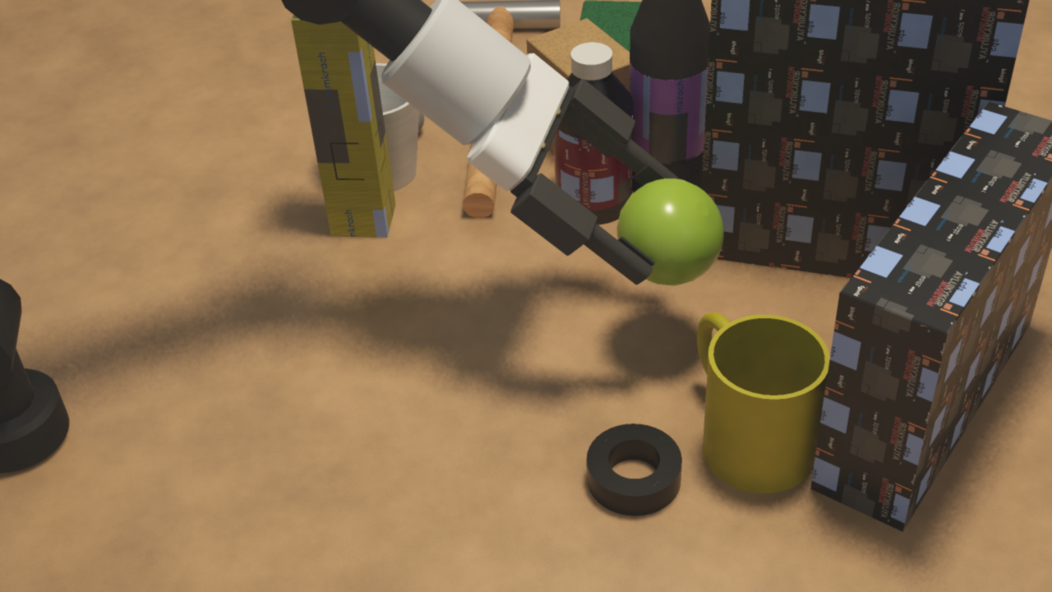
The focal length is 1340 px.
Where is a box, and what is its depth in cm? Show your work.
Pixel: (346, 127)
Opposite edges: (311, 131), (383, 118)
Span in the image = √((383 − 311)² + (131 − 118)²) = 73 px
Physical span ≈ 5.4 cm
Distance = focal length × physical span / span in the image = 1340 × 5.4 / 73 = 99.1 cm
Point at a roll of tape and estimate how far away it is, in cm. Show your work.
Pixel: (634, 490)
Opposite edges: (587, 469), (680, 469)
Span in the image = 680 − 587 = 93 px
Physical span ≈ 5.8 cm
Distance = focal length × physical span / span in the image = 1340 × 5.8 / 93 = 83.6 cm
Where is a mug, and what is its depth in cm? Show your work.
Pixel: (759, 424)
Opposite edges: (755, 492), (765, 315)
Span in the image = √((765 − 755)² + (492 − 315)²) = 177 px
Physical span ≈ 11.0 cm
Distance = focal length × physical span / span in the image = 1340 × 11.0 / 177 = 83.3 cm
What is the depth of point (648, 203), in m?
0.849
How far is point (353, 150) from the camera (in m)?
0.983
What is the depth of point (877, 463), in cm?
78.4
